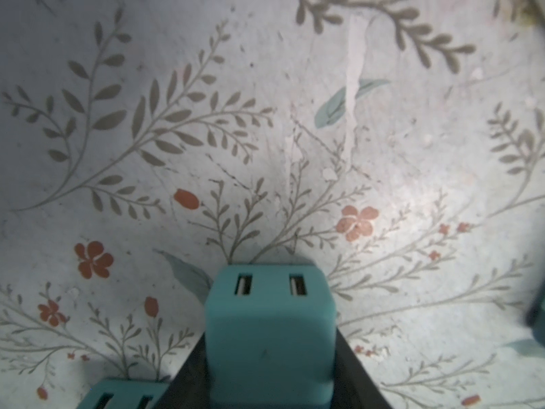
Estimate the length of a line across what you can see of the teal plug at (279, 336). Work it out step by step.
True size ≈ 3.9 cm
Opposite edges: (205, 336), (335, 336)
Apparent size = 335 − 205 = 130 px
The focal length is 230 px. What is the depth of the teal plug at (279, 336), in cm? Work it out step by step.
Depth = focal length × true size / apparent size = 230 × 3.9 / 130 = 6.9 cm
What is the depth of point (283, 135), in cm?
7.7
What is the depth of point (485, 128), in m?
0.073
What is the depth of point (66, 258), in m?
0.094
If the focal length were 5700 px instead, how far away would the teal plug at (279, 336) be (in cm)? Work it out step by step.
Depth = focal length × true size / apparent size = 5700 × 3.9 / 130 = 171.0 cm
